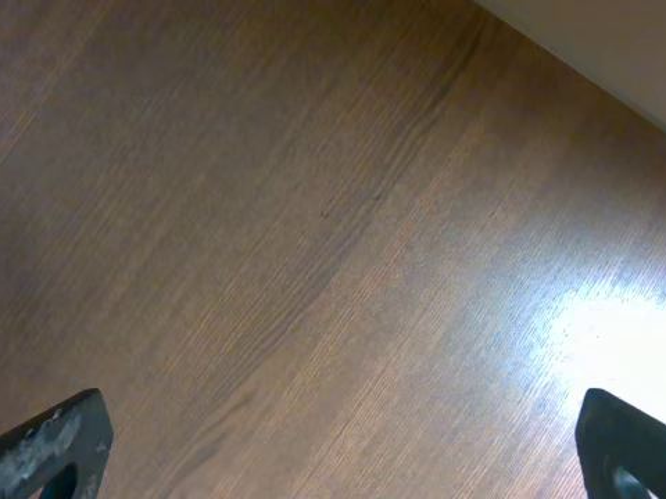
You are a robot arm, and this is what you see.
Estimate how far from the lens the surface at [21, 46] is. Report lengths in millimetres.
369
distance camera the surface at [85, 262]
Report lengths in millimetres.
364
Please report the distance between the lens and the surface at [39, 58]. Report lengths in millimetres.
369
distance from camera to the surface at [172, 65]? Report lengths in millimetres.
369
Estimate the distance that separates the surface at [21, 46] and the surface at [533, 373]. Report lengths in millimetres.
494
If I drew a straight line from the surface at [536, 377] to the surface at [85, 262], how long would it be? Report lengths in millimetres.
376
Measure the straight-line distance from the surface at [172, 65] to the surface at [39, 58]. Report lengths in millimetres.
107
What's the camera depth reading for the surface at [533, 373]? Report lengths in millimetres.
361
